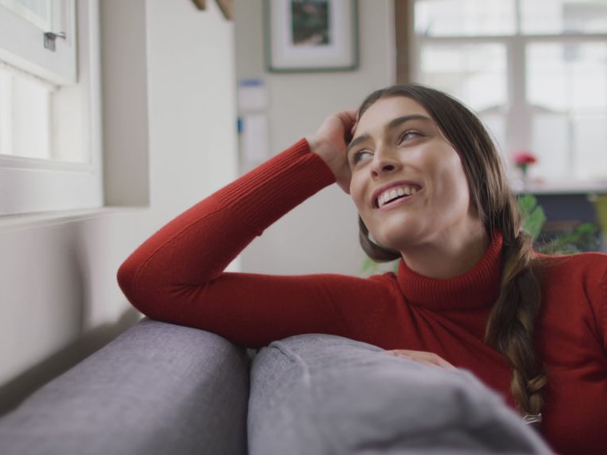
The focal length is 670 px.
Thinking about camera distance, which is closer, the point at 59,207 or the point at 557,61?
the point at 59,207

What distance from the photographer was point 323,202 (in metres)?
3.79

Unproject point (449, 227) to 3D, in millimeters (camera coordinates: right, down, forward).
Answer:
(254, 1, 1158)

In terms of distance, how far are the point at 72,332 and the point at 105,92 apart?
623 mm

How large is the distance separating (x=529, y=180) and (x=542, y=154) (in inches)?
18.2

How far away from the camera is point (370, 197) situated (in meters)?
1.16

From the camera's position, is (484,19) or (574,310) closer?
(574,310)

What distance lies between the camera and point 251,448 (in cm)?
67

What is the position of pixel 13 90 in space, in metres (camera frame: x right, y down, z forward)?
(-0.54, -0.26, 1.25)

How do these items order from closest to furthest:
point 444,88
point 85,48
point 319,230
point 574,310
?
point 574,310, point 85,48, point 319,230, point 444,88

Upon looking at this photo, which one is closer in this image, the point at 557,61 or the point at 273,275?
the point at 273,275

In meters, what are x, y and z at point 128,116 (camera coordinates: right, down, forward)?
(-0.37, -0.24, 1.43)

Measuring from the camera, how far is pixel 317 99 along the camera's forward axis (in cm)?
380

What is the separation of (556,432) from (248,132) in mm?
3045

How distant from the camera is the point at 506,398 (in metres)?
1.04

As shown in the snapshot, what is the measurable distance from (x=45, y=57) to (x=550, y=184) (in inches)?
272

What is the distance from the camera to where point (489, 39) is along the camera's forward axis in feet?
23.9

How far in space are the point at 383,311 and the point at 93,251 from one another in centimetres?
52

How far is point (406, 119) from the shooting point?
1.16m

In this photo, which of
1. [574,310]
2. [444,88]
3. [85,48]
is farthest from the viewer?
[444,88]

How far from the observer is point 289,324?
1.14m

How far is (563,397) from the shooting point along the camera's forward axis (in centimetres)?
103

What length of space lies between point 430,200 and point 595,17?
731 cm
